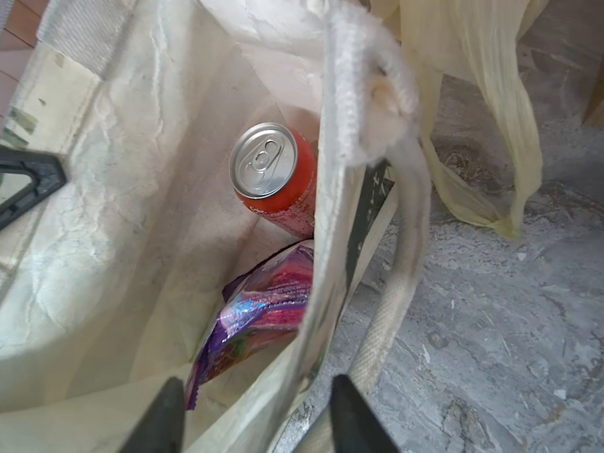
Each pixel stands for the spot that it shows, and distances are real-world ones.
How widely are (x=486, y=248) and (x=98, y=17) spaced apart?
0.987ft

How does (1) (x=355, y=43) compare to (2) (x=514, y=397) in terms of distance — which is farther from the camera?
(2) (x=514, y=397)

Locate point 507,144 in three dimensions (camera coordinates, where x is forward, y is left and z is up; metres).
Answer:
(0.196, -0.110, 0.043)

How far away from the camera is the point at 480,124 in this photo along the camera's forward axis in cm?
30.0

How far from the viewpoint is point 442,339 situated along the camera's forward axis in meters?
0.280

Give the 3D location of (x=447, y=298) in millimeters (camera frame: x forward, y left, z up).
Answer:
(284, -112, -53)

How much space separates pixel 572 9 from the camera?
0.294 metres

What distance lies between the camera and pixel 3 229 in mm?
155

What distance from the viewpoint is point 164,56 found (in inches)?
7.08

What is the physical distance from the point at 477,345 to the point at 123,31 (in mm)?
309

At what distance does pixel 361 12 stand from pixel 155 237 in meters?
0.200

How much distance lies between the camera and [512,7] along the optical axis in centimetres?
18.0

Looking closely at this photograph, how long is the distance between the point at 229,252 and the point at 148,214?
0.127m

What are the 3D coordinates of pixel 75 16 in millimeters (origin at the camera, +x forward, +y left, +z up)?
(141, 111, 96)

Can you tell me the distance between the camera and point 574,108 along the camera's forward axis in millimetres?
281

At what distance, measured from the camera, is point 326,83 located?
0.323 ft

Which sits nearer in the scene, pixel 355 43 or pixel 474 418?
pixel 355 43

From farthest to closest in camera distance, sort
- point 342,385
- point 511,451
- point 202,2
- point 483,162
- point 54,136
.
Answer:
point 483,162 > point 511,451 > point 202,2 > point 54,136 > point 342,385

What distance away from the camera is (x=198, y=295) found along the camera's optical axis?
1.049ft

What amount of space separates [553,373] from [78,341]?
32.3 centimetres

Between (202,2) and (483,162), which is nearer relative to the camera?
(202,2)

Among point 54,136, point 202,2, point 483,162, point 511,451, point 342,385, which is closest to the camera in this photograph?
point 342,385

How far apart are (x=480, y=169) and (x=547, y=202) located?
49mm
